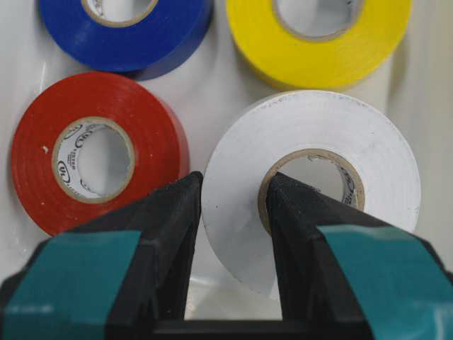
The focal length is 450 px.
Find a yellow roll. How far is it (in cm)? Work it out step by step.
Position in the image: (291, 61)
Edges: (236, 44), (398, 44)
Size in the image = 398 − 236 = 162 px
Real size ≈ 6.3 cm
Distance = focal length × real size / size in the image = 450 × 6.3 / 162 = 17.5 cm
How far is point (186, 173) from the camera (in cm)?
19.3
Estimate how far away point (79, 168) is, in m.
0.206
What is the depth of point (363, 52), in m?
0.175
